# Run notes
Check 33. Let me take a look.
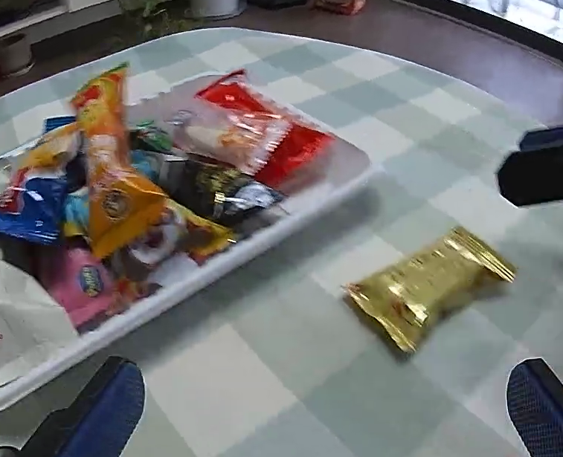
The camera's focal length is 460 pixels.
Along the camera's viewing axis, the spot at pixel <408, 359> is 8.4 inches out.
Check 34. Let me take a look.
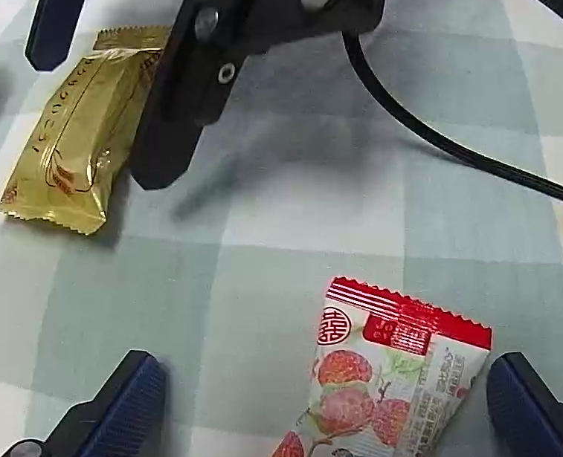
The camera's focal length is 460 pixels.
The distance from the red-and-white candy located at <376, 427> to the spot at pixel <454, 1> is 7.0 inches.
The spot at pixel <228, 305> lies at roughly 4.8 inches from the camera.
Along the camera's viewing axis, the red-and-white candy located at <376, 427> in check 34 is 3.7 inches out.
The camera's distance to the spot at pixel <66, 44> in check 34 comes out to 6.3 inches.
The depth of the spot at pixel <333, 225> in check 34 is 5.2 inches.
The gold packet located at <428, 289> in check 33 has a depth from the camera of 8.8 inches.
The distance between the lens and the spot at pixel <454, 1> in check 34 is 7.0 inches.
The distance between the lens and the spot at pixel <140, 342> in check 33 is 8.7 inches.
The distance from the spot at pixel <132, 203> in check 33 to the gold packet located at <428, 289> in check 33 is 5.9 inches.
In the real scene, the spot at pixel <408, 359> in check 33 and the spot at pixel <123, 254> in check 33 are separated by 5.8 inches, point to point.
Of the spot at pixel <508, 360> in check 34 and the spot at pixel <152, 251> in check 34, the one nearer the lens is the spot at pixel <508, 360> in check 34.
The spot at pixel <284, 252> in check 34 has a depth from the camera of 5.1 inches.
